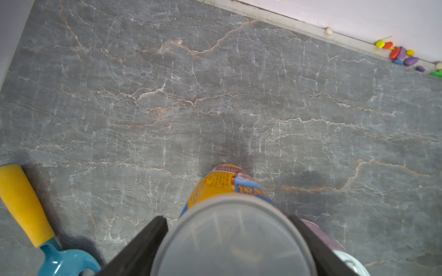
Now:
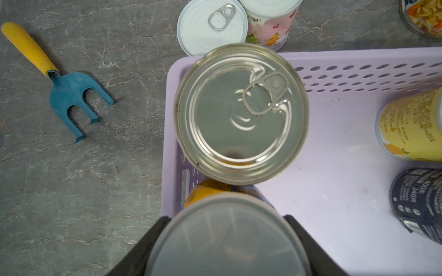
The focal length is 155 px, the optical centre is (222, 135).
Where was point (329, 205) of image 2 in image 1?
out of view
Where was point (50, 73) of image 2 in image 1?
[43, 246]
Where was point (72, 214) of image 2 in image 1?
out of view
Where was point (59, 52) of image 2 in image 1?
[59, 203]
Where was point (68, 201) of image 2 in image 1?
out of view
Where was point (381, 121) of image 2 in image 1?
out of view
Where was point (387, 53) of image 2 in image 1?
out of view
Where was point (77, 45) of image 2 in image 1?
[81, 201]
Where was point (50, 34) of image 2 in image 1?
[50, 176]
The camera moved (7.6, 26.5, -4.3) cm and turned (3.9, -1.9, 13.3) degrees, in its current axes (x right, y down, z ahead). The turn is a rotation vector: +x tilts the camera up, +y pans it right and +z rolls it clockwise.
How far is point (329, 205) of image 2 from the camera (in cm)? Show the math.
In image 1: out of view, so can't triangulate
Depth ≈ 19.2 cm
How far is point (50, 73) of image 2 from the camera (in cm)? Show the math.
In image 1: (43, 246)
Lens distortion: small, but non-square pixels can throw off triangulation
Depth ≈ 22.5 cm
